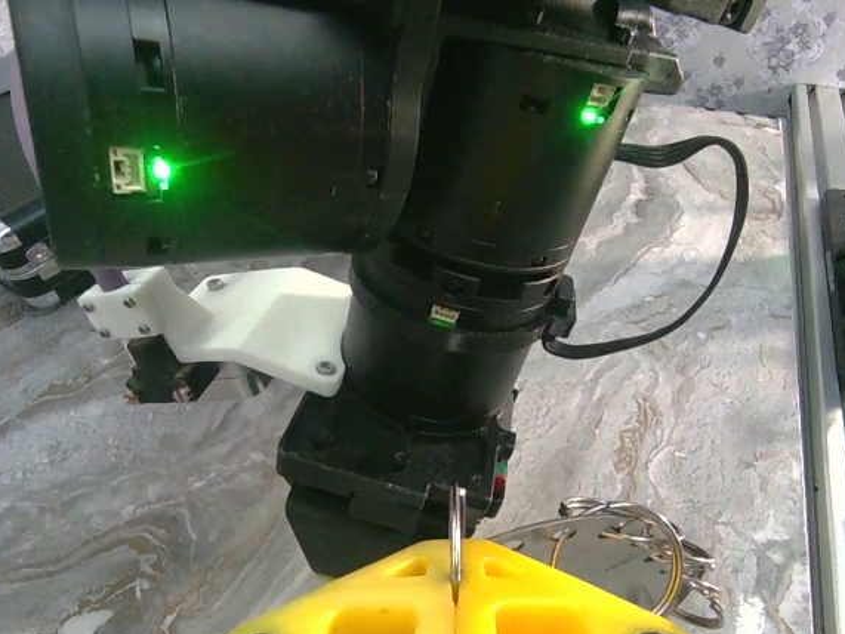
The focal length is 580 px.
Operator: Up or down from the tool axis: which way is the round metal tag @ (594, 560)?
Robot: It's down in the gripper's frame.
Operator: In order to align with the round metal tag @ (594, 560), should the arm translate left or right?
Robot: Right, as far as I can tell.
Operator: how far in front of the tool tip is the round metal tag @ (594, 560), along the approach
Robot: Around 12.8 centimeters forward.
